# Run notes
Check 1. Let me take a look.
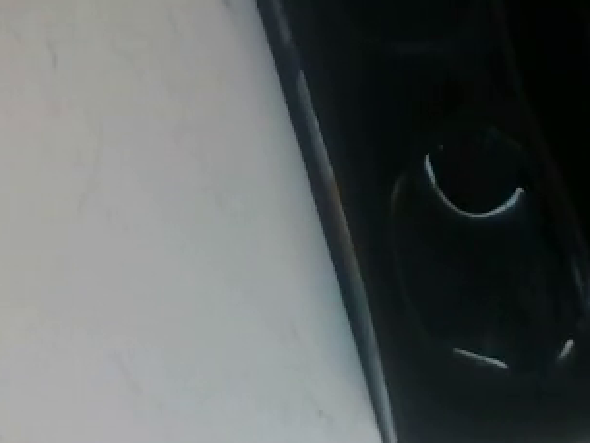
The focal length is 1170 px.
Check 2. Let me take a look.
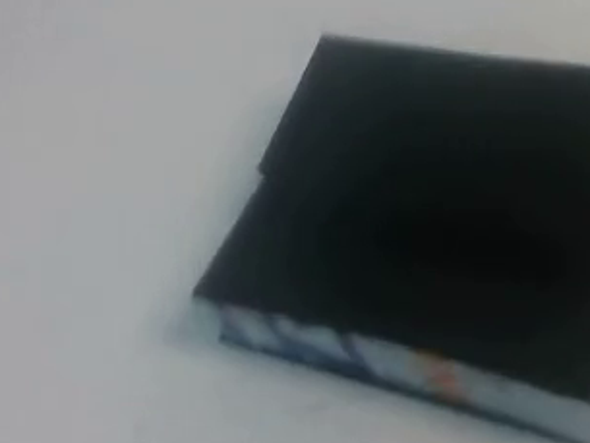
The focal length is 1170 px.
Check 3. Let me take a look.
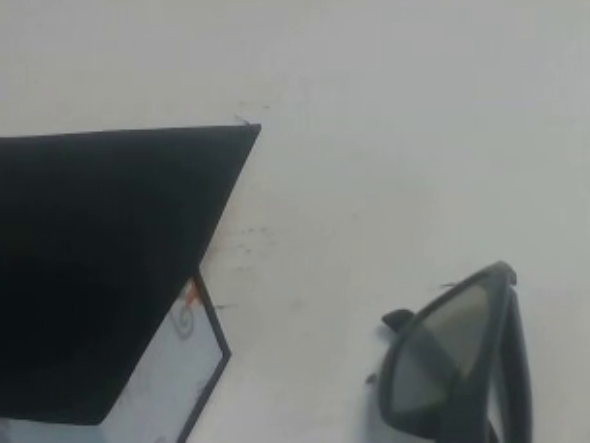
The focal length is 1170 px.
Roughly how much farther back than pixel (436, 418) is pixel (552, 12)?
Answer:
209 millimetres
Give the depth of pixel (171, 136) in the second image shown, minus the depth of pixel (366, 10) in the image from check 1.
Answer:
327 millimetres
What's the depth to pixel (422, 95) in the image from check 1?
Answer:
245 millimetres
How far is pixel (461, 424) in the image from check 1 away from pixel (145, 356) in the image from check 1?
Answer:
76 millimetres
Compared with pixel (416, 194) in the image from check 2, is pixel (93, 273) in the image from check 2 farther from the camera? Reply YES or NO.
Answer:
YES
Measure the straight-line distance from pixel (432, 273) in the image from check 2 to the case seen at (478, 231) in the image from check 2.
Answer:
22 millimetres
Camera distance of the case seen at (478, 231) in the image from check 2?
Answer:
405 millimetres
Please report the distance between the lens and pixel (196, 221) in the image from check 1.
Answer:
276 millimetres
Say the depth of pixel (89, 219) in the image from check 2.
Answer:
564 millimetres
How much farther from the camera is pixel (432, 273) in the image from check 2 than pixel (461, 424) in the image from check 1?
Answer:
155 millimetres
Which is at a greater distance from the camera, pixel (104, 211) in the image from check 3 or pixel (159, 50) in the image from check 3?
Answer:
pixel (159, 50) in the image from check 3
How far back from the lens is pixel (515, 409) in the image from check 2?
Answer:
390 millimetres
